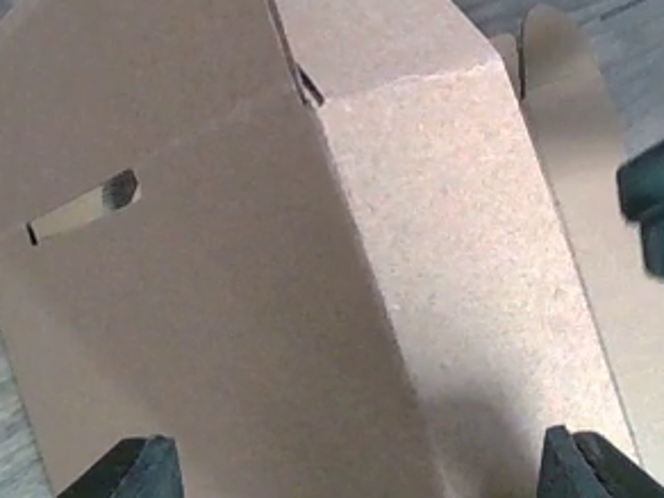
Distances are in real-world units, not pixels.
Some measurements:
As the crow flies, the spot at 305,126 to the spot at 10,458 is 13.8 cm.
The distance between the lens and the spot at 339,114 is 9.2 cm.
Between the spot at 401,371 and the spot at 10,458, the one that lies farther from the camera is the spot at 10,458.
Measured from the camera, the spot at 465,167 is 9.9 cm away.
